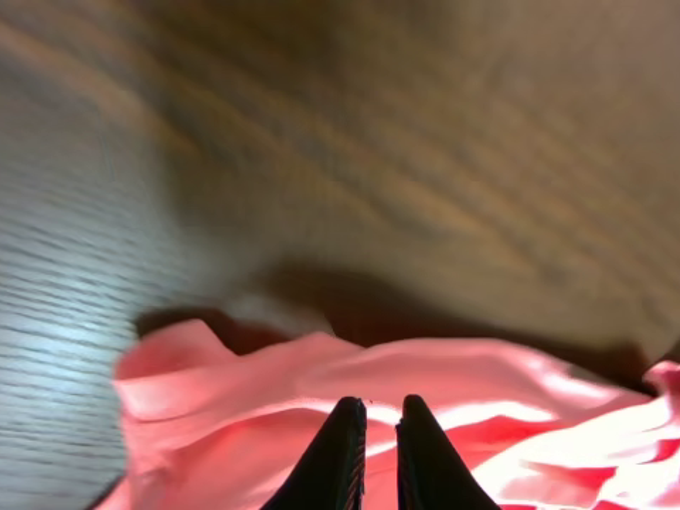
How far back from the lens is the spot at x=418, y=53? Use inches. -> around 6.7 in
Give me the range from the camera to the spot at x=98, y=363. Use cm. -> around 16.5 cm
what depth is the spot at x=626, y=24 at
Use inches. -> around 7.7 in
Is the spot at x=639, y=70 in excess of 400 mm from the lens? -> no
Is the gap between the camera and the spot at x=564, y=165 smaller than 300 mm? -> yes
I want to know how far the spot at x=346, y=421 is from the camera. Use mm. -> around 80 mm
